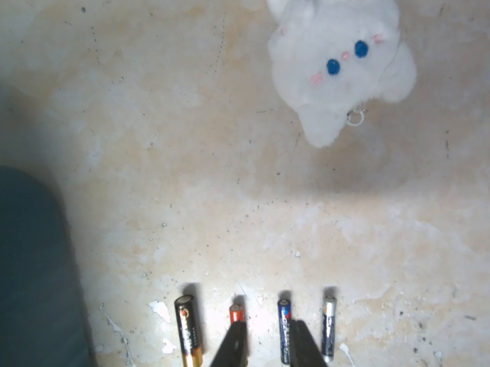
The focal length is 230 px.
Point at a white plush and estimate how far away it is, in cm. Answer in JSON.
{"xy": [323, 26], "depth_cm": 11.6}
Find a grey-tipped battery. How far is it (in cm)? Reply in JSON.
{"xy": [330, 300], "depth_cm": 16.2}
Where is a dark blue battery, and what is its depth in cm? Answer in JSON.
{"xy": [283, 303], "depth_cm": 16.5}
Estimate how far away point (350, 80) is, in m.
0.120
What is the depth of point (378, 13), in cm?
11.6
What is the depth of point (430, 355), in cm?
16.7
